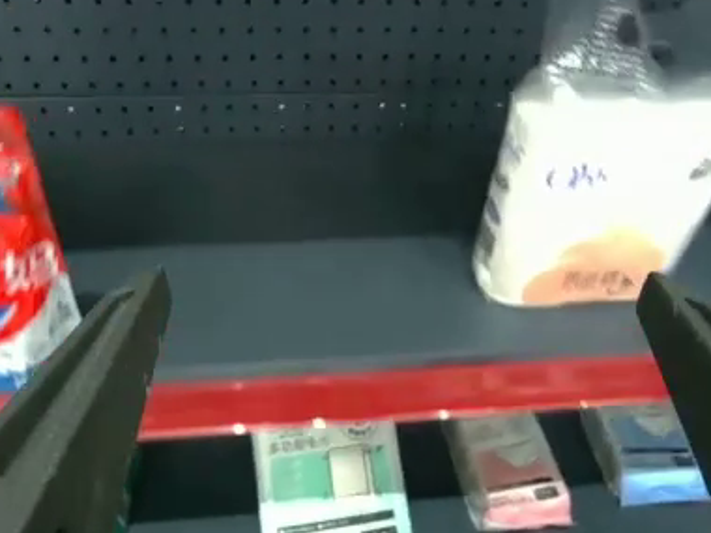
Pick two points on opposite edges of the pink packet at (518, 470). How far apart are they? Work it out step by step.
True span: about 12.2 cm
Opposite edges: (463, 487), (553, 460)
Span in the image = sqrt((553 - 463)^2 + (487 - 460)^2) = 94 px
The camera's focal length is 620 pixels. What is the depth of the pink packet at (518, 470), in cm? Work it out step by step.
Depth = focal length * true span / span in the image = 620 * 12.2 / 94 = 80.5 cm
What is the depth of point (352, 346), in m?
0.449
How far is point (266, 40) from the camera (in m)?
0.568
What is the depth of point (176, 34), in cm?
55.7
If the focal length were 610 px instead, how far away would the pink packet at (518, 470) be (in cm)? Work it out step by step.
Depth = focal length * true span / span in the image = 610 * 12.2 / 94 = 79.2 cm
